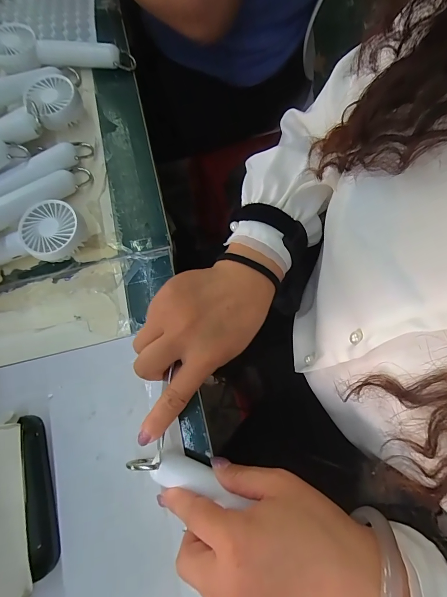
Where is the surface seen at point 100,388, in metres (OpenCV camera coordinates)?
(-0.111, 0.080, 0.293)

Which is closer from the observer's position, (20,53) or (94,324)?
(94,324)

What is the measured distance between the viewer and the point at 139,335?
248 millimetres

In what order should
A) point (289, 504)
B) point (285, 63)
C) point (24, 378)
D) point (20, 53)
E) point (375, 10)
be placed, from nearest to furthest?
1. point (289, 504)
2. point (24, 378)
3. point (20, 53)
4. point (285, 63)
5. point (375, 10)

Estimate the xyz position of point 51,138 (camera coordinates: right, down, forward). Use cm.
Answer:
(-19.2, -18.0, 35.6)

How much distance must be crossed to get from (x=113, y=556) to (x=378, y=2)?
176.4cm

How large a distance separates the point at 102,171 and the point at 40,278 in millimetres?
132

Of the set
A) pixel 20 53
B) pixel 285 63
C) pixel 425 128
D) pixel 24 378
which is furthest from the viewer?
pixel 285 63

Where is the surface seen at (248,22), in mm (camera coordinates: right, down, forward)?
(36, -394, 438)

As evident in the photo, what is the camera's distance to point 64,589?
0.25 meters

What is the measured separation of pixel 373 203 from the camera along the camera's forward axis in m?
0.20

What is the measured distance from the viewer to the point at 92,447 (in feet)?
0.91

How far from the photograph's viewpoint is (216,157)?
0.69 metres

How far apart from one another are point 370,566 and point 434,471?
0.06 metres

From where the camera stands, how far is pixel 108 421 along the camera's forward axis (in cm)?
28.5

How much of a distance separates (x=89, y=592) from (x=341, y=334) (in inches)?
10.72

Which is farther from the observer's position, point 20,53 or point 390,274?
point 20,53

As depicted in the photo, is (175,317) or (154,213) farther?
(154,213)

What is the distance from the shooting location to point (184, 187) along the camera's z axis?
1.14 metres

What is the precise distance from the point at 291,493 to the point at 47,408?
21.6 centimetres

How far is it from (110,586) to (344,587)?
18.4 centimetres

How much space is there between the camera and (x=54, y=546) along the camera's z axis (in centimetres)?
25.3

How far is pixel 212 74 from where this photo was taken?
1.735ft
